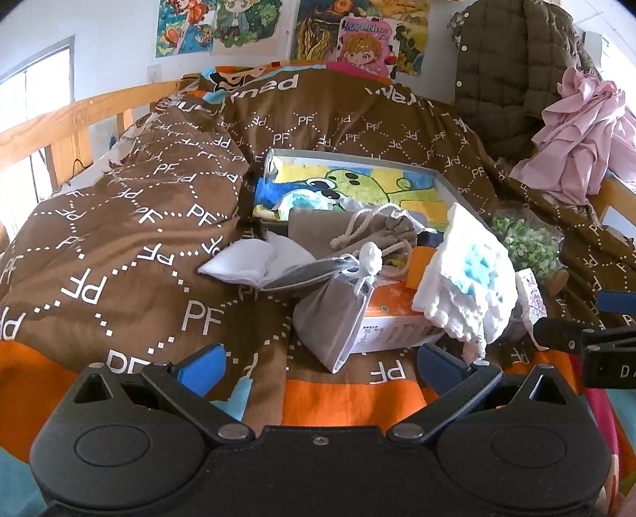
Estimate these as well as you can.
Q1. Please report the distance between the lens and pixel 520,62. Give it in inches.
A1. 22.7

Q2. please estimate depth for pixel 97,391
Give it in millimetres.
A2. 70

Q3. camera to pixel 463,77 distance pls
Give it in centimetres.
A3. 75.9

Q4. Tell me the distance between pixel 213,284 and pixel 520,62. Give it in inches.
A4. 40.0

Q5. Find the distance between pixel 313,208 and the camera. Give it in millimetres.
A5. 381

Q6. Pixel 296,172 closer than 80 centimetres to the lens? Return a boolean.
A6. True

